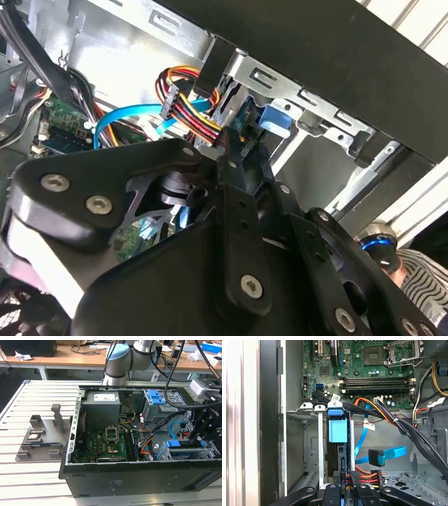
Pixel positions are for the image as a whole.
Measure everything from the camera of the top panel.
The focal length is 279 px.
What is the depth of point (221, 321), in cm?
6.1
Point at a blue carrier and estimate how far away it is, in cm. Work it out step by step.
Location: (276, 118)
Edges: (261, 115), (289, 128)
Apparent span = sqrt((289 - 261)^2 + (128 - 115)^2) = 31 px
Physical span ≈ 1.6 cm
Depth = focal length * physical span / apparent span = 279 * 1.6 / 31 = 14.4 cm
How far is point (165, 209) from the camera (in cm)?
10.7
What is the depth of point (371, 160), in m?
0.146
